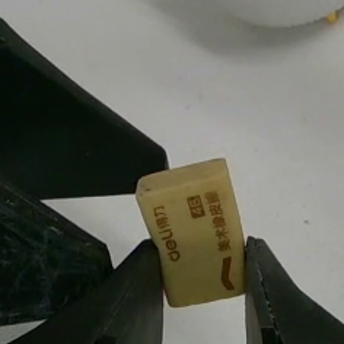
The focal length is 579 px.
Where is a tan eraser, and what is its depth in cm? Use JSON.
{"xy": [191, 229], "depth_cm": 13.7}
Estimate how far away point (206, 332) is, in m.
0.386
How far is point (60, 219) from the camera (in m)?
0.119
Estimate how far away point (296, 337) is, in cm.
8.3
